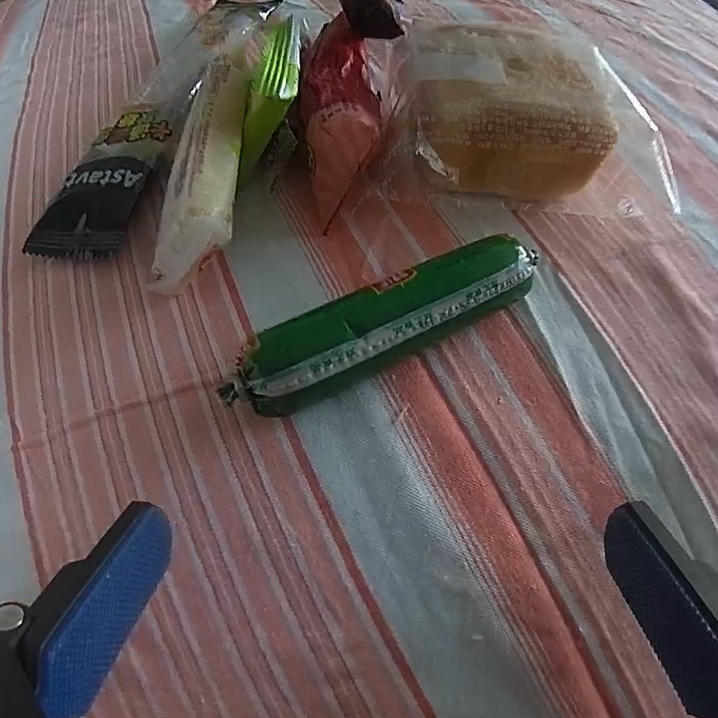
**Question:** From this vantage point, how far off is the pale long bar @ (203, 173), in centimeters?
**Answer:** Approximately 13.7cm

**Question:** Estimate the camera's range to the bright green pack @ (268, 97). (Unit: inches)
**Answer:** Approximately 5.5in

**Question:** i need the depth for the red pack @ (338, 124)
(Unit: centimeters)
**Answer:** Approximately 15.4cm

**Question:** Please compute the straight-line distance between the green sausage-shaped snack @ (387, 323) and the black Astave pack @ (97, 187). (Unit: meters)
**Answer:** Approximately 0.124m

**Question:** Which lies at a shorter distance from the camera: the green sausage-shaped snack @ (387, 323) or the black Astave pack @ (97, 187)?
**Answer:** The green sausage-shaped snack

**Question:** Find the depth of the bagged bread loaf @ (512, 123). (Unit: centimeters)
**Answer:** Approximately 15.8cm

